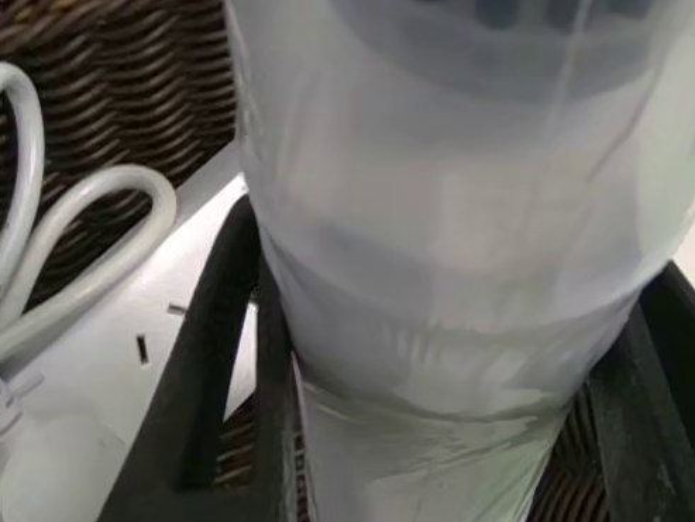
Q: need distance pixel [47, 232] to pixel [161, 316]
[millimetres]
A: 38 millimetres
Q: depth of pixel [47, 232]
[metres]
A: 0.235 metres
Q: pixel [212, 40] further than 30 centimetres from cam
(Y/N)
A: N
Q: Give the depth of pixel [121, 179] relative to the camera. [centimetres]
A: 24.8 centimetres
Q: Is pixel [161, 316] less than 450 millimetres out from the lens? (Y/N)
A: Y
